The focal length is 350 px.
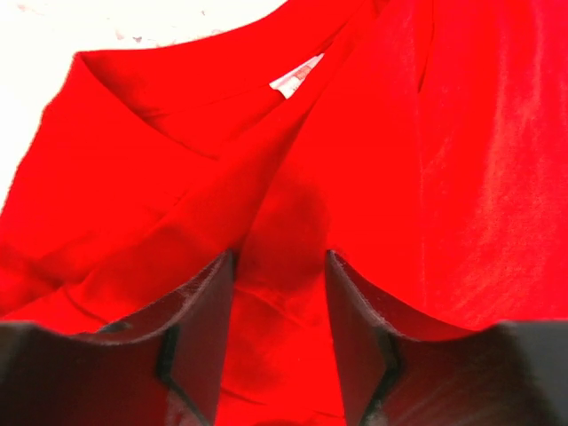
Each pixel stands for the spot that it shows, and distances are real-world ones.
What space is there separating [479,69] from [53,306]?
22.3 cm

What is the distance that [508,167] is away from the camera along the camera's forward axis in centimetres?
18.7

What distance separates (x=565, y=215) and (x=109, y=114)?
24.8 centimetres

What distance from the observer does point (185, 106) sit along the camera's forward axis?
0.457ft

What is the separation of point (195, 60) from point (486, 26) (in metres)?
0.145

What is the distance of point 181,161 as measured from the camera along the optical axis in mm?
141

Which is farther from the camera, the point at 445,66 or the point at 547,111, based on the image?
the point at 547,111

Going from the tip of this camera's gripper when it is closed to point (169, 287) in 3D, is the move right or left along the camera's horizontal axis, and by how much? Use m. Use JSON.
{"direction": "left", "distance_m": 0.045}

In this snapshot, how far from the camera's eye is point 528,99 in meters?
0.185

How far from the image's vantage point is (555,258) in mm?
206

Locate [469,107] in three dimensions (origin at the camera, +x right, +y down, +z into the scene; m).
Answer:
(0.096, -0.054, 0.176)

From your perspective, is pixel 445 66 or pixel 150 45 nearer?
pixel 150 45

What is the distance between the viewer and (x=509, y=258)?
0.196 meters

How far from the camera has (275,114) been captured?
147 millimetres

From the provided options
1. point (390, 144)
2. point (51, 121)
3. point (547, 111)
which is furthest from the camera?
point (547, 111)

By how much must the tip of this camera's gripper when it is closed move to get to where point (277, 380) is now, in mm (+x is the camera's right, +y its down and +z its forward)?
(0, 55, 8)

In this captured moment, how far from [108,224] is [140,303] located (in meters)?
0.034

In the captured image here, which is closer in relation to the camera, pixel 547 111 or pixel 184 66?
pixel 184 66

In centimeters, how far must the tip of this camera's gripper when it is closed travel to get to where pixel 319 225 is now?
2.5

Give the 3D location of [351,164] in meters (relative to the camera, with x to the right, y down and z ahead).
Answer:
(0.031, -0.022, 0.157)

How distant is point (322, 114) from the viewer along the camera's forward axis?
15.1 centimetres

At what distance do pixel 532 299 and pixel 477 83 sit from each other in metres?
0.131

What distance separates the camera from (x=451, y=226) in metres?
0.182

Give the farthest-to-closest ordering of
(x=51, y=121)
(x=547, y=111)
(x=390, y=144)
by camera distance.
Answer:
(x=547, y=111) → (x=390, y=144) → (x=51, y=121)

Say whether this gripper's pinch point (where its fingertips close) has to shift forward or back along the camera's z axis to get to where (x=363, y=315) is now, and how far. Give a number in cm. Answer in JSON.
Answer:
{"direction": "back", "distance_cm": 6.5}

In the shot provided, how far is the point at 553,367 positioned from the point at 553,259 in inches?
8.77

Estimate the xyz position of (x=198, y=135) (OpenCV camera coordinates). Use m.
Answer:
(-0.035, -0.032, 0.142)
